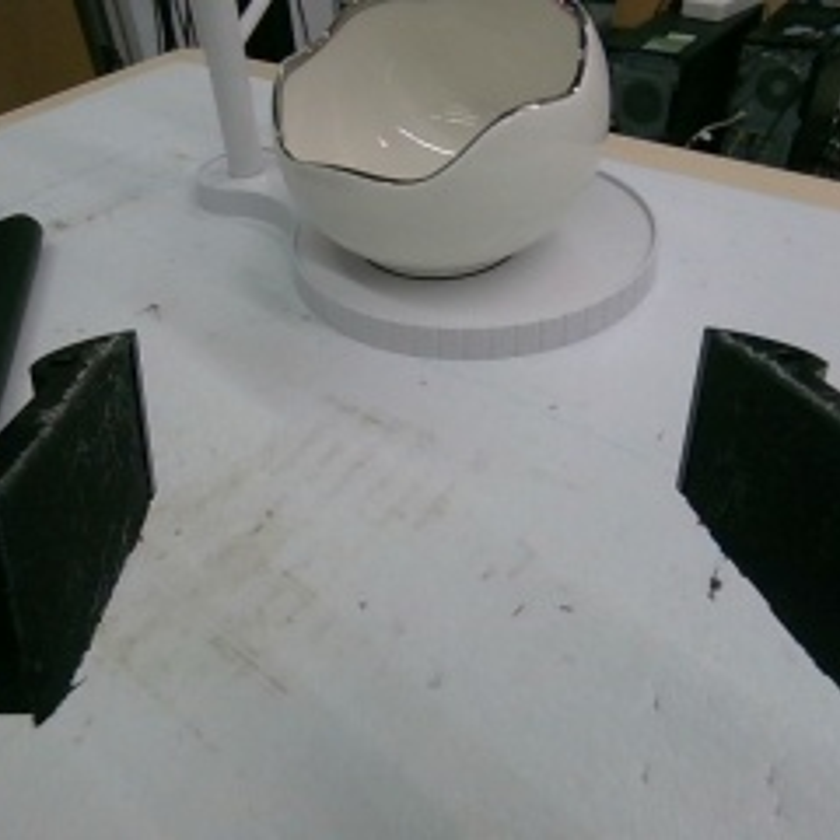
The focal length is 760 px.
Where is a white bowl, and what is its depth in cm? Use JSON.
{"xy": [442, 103], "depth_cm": 35.1}
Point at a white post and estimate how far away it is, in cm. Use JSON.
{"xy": [239, 117], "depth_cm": 40.1}
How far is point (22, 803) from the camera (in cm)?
18.7
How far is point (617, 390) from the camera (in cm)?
27.7
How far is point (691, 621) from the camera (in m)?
0.20
